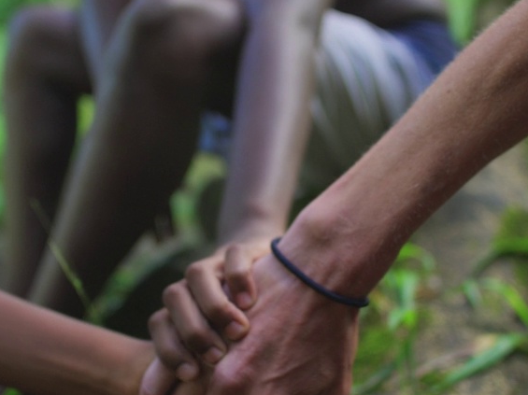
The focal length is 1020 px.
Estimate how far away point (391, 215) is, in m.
0.57
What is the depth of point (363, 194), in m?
0.57
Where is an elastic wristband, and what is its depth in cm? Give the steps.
Pixel: (313, 282)
Endpoints: (269, 248), (363, 307)
Apparent size = √((363 − 269)² + (307 − 248)²) = 111 px
Real size ≈ 6.3 cm
Depth = focal length × real size / apparent size = 1020 × 6.3 / 111 = 57.9 cm
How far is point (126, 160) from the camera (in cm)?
74.0
